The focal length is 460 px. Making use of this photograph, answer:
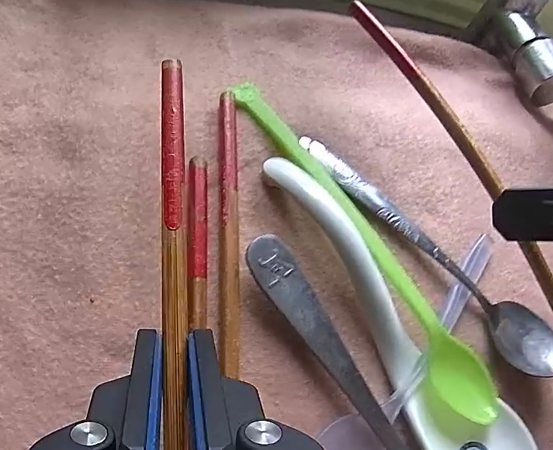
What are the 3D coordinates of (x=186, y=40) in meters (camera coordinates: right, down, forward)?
(-0.041, -0.090, 0.211)

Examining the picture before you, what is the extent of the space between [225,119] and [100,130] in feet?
0.170

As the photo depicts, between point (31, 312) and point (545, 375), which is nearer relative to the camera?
point (31, 312)

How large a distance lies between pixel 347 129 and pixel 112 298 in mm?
130

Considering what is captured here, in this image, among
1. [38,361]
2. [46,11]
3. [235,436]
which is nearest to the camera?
[235,436]

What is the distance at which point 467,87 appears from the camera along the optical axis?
267 millimetres

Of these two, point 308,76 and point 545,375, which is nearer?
point 545,375

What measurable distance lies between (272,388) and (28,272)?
0.095 meters

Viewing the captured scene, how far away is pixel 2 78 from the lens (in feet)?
0.560

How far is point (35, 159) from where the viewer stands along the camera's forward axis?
0.161 metres

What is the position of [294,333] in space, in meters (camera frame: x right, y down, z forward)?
(0.007, 0.038, 0.162)

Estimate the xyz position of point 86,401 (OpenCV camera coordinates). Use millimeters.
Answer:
(-59, 58, 131)

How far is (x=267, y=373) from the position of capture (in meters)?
0.155

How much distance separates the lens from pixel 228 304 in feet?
0.508

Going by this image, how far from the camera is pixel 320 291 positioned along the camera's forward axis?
0.172 metres

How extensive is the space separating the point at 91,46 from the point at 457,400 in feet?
0.714

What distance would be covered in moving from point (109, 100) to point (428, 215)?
0.150 meters

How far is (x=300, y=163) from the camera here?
0.610 ft

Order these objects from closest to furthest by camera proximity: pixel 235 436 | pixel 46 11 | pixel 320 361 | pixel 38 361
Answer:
pixel 235 436, pixel 38 361, pixel 320 361, pixel 46 11

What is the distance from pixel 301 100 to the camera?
21.1 centimetres

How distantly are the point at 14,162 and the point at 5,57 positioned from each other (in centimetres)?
6.0

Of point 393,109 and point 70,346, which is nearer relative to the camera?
point 70,346

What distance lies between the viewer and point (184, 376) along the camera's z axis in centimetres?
11.6
